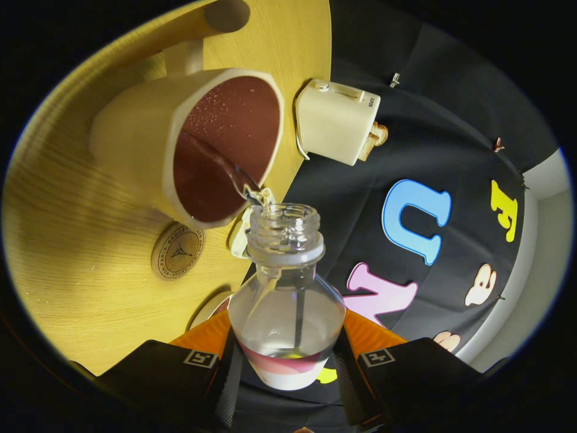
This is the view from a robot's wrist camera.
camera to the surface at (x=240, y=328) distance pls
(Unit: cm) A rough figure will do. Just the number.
9
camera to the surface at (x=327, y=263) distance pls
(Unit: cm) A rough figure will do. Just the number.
63
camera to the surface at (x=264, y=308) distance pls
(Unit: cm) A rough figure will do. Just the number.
9
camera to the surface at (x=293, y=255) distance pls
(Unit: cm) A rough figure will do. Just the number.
8
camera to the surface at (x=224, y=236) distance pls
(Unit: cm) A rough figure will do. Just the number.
32
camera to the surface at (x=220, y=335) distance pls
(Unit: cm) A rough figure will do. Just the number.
9
